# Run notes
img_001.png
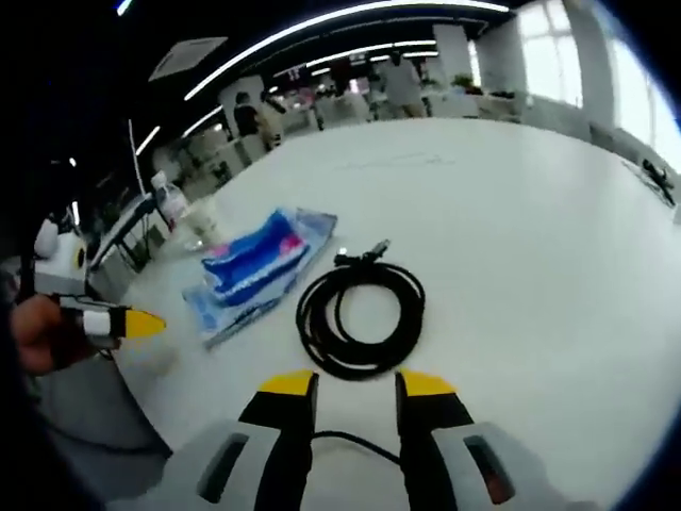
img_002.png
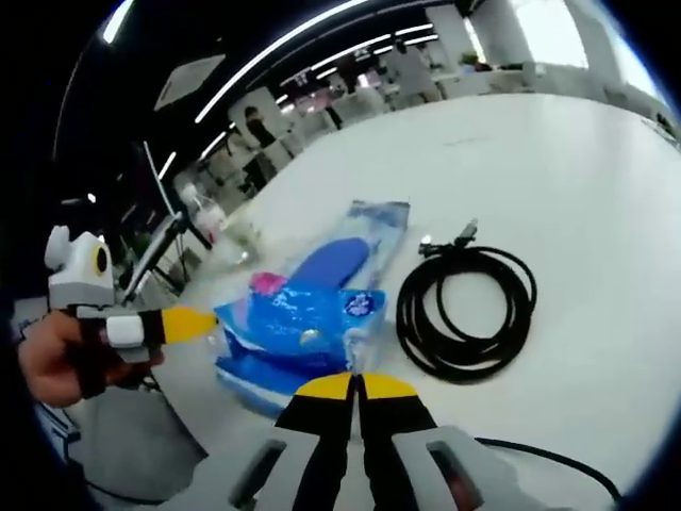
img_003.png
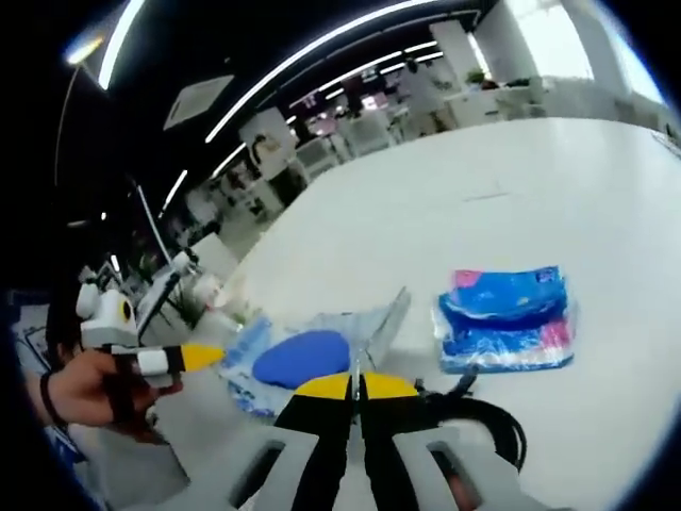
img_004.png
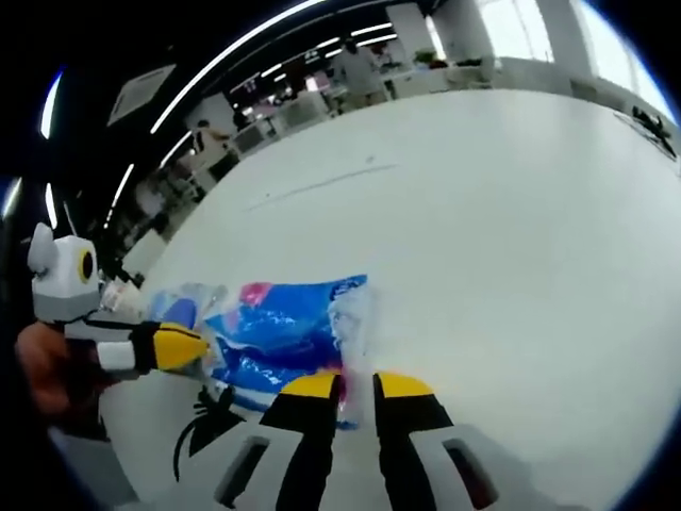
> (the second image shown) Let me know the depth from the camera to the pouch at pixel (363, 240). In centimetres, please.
Approximately 25.1 cm.
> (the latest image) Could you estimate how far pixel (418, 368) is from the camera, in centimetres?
Approximately 11.9 cm.
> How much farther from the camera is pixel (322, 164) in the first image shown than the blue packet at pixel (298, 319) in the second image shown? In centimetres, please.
37.3 cm.
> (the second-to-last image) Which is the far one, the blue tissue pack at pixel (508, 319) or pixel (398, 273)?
Pixel (398, 273).
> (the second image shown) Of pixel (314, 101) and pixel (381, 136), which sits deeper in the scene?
Pixel (314, 101).
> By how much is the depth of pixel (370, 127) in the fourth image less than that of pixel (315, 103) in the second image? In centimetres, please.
218.1 cm.
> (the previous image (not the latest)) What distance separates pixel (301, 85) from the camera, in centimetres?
Approximately 300.7 cm.
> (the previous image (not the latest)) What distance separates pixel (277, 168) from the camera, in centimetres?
Approximately 302.5 cm.
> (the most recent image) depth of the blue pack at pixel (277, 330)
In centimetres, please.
Approximately 14.6 cm.
